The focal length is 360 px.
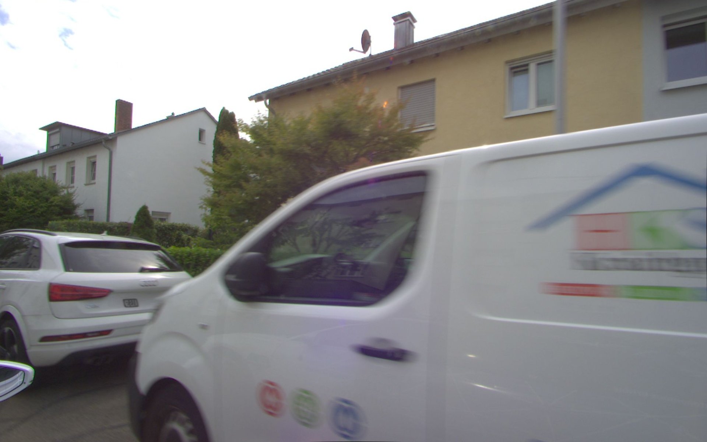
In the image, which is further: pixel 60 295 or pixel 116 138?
pixel 116 138

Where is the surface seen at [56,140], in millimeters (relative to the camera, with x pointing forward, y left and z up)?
(24545, 20180, 5700)

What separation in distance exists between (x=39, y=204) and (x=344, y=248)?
18.9 m

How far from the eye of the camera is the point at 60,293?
11.3ft

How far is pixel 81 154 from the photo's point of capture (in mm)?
19557

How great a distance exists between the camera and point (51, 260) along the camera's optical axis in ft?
12.1

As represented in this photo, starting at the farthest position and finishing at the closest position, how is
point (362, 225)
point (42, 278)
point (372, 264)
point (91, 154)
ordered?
point (91, 154), point (42, 278), point (372, 264), point (362, 225)

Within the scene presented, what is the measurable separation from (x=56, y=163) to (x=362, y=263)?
2546 centimetres

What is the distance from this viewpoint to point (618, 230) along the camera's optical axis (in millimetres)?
1255

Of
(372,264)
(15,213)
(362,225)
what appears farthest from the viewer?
(15,213)

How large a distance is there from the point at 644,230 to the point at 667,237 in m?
0.06

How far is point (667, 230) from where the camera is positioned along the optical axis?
1.17 meters

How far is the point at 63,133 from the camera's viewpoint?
2394 cm

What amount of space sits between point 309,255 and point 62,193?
1984 cm

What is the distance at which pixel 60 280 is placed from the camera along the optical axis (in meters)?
3.47

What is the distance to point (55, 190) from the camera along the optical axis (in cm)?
1612

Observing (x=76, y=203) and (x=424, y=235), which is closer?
(x=424, y=235)

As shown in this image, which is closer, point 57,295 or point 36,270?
point 57,295

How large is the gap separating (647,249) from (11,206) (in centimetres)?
2018

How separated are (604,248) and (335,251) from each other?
3.61ft

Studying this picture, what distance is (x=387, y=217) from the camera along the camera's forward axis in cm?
156

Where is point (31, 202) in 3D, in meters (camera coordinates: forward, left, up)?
(14.98, 13.38, 1.00)

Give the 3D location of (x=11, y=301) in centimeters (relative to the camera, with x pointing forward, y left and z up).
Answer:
(356, 337, -69)
